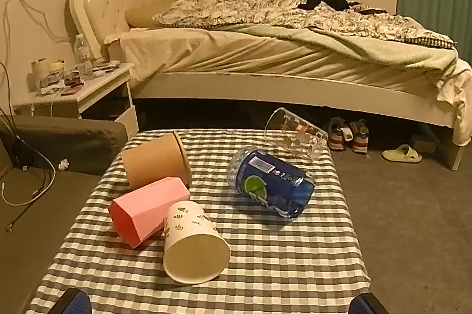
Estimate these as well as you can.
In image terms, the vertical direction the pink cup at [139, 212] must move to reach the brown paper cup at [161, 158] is up.
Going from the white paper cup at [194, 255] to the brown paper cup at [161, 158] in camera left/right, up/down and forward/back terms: 56 mm to the left, 118 mm up and 103 mm forward.
